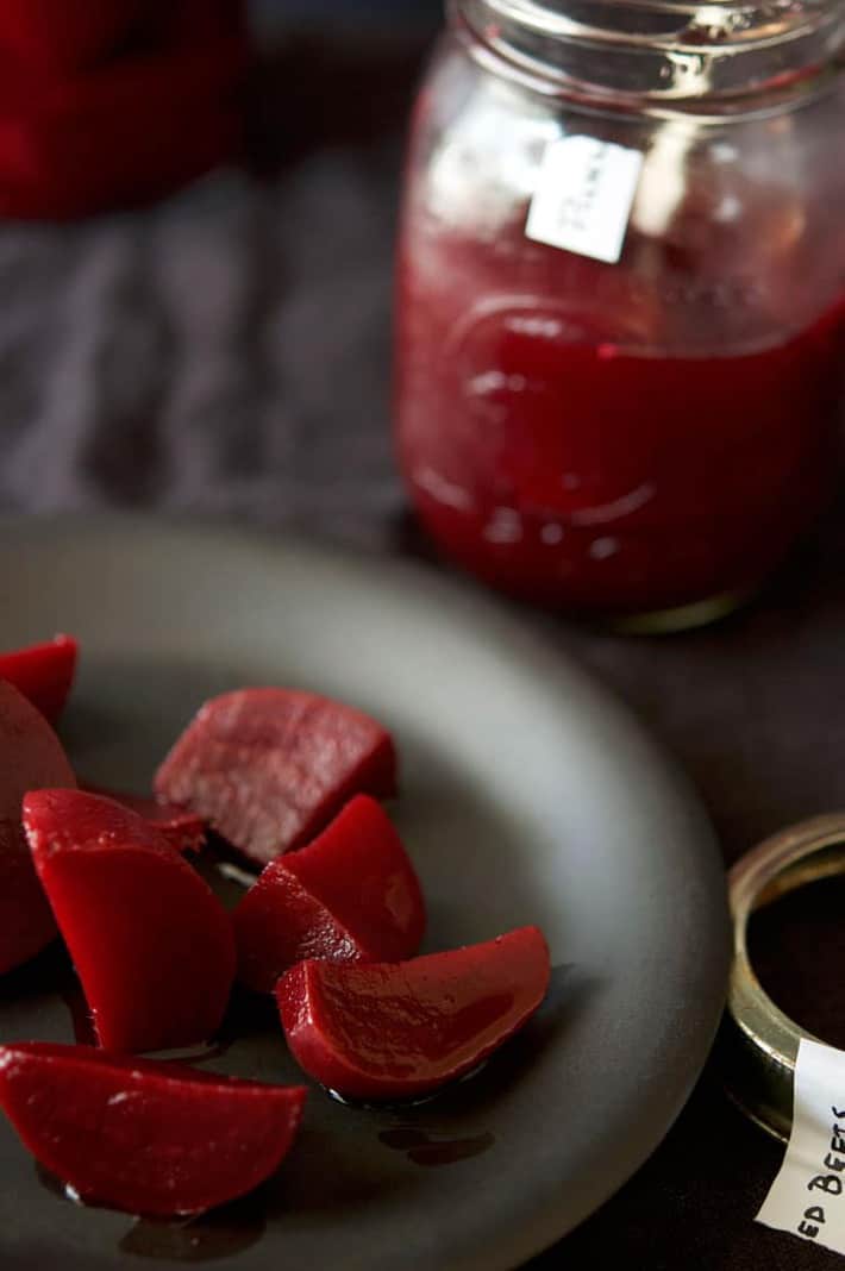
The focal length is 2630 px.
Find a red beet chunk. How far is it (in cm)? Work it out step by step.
Pixel: (411, 1015)
Edge pixels: (288, 1044), (548, 980)
Apparent span = √((548 - 288)² + (1044 - 980)²) = 268 px
Real span ≈ 4.1 cm
Distance = focal length × real span / apparent span = 2630 × 4.1 / 268 = 40.2 cm
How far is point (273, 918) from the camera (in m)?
0.42
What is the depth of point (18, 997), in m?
0.42
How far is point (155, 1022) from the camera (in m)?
0.41
